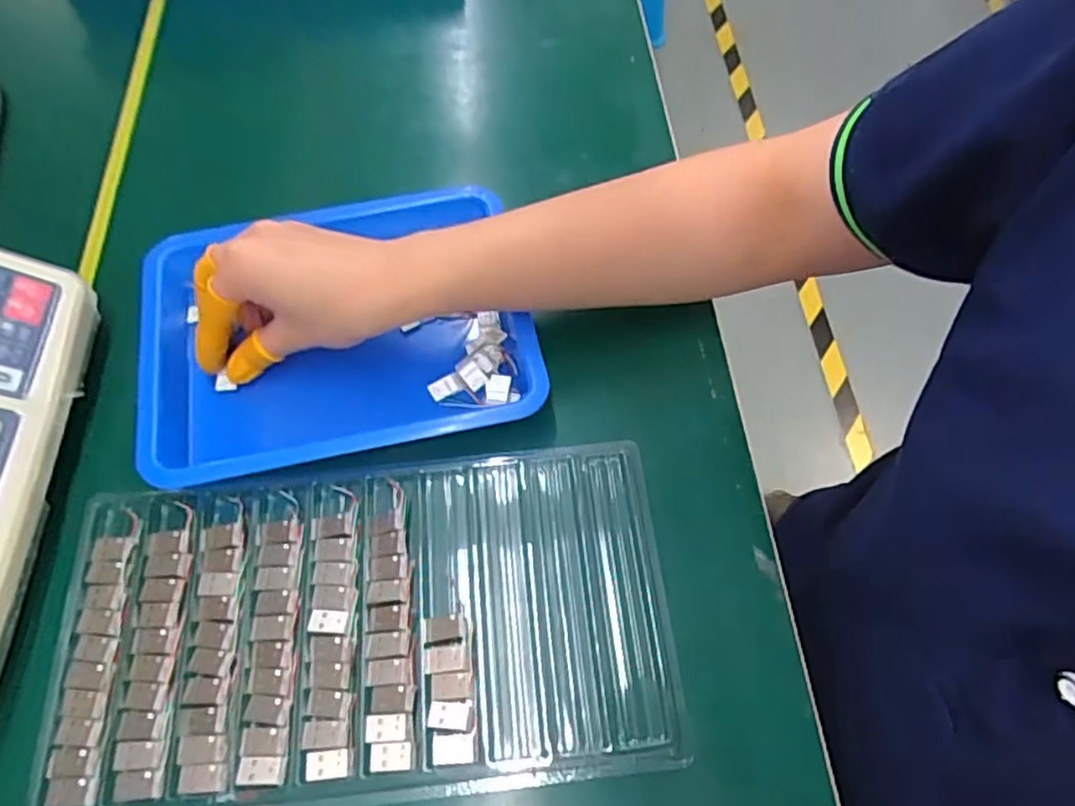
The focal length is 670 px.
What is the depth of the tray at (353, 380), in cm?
39.0
